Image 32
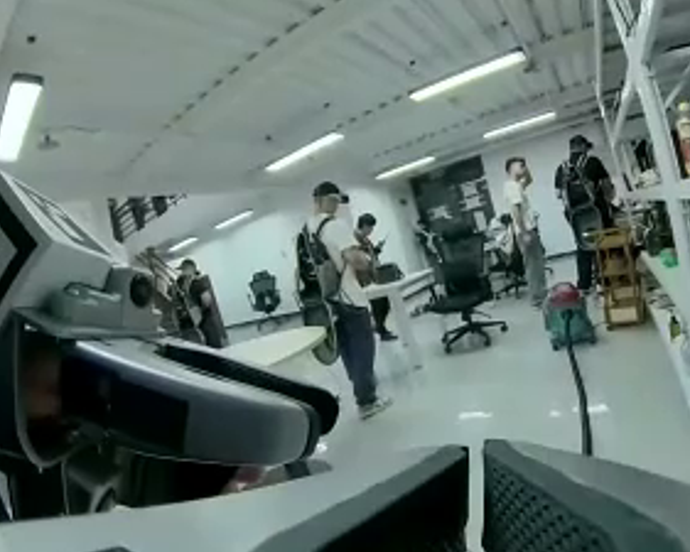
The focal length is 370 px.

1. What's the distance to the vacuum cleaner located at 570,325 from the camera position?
The depth is 2.34 metres.
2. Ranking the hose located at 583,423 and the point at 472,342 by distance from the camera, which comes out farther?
I'd go with the point at 472,342.
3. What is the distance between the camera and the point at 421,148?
About 5.01 metres.
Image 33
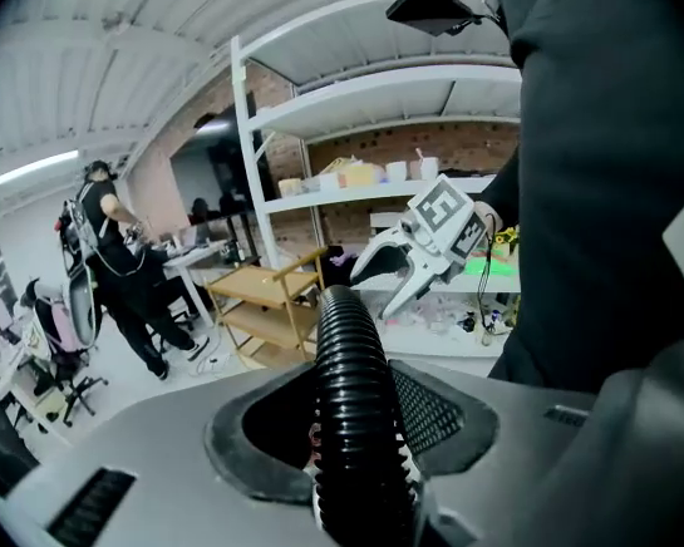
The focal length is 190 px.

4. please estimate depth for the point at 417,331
It's 1.09 metres away.
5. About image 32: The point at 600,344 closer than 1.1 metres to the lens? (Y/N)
N.
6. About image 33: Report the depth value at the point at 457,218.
Roughly 0.18 metres from the viewpoint.
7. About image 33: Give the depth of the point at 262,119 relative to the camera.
That's 0.71 metres.
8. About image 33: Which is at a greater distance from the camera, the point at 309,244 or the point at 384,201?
The point at 309,244 is deeper.
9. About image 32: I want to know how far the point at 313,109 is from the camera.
Its depth is about 4.30 metres.
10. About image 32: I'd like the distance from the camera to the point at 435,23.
Around 2.84 metres.
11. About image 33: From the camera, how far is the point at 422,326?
It's about 1.10 metres away.
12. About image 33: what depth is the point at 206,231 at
The depth is 1.89 metres.
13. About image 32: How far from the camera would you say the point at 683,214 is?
Somewhere near 0.75 metres.
